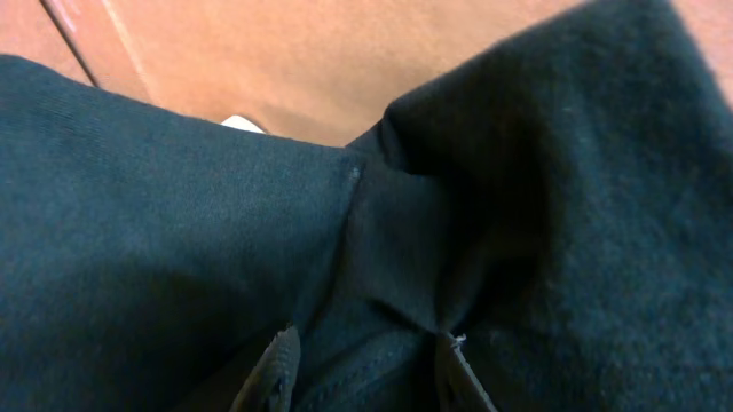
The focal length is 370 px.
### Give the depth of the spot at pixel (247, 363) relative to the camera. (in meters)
0.069

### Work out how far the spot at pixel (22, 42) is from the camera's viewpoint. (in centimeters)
27.8

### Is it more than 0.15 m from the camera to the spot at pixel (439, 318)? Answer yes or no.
no

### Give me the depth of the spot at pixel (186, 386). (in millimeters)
105

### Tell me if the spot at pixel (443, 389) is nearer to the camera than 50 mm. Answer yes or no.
no

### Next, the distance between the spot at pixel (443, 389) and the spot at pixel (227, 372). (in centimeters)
5.3

